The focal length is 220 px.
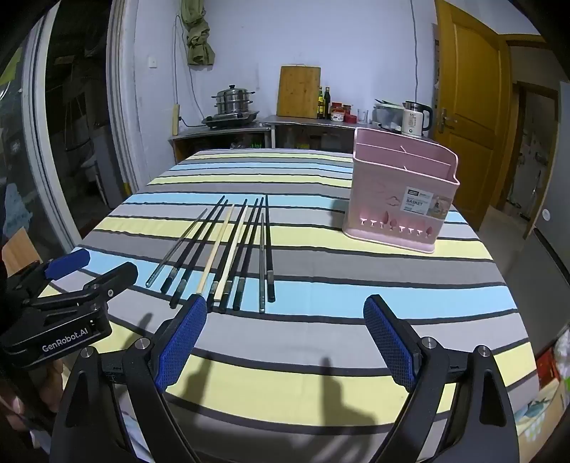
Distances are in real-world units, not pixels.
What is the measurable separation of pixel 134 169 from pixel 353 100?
5.545 ft

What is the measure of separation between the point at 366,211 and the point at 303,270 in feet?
0.382

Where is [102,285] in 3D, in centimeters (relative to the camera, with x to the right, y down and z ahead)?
(-12.3, 3.2, 10.8)

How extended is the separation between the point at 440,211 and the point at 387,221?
7.9cm

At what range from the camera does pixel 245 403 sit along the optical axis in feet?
0.437

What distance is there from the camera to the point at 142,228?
33.2cm

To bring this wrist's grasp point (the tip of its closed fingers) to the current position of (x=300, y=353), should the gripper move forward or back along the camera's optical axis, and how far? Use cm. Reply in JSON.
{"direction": "forward", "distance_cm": 4.1}

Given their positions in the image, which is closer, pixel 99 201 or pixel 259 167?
pixel 259 167

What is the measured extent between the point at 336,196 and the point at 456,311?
0.963 ft

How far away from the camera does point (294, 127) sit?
4.958 ft

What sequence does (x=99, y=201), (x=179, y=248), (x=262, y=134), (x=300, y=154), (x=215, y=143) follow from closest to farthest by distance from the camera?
(x=179, y=248) < (x=300, y=154) < (x=262, y=134) < (x=215, y=143) < (x=99, y=201)

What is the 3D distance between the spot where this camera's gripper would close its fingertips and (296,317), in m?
0.083

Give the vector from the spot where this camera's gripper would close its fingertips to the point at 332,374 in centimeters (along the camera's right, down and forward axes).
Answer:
(3.9, 7.5, 2.3)

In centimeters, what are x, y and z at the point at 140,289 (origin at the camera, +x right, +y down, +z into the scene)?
(-17.6, 6.2, 22.4)

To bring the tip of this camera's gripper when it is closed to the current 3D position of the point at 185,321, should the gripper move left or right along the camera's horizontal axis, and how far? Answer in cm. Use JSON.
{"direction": "left", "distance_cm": 4.3}

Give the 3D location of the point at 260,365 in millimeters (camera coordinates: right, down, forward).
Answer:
(-19, 106, 162)

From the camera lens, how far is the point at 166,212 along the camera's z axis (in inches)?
14.65

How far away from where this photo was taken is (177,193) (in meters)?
0.436

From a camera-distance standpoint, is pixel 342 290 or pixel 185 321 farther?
pixel 342 290

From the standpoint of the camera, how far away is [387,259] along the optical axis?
0.264 metres

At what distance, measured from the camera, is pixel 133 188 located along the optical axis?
124.3 centimetres

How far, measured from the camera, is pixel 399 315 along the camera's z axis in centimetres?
19.4

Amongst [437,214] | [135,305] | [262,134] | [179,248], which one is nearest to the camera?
[135,305]

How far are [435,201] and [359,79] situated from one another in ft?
5.494

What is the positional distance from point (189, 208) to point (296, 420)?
1.213ft

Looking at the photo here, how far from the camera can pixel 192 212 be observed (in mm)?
369

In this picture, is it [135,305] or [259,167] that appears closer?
[135,305]
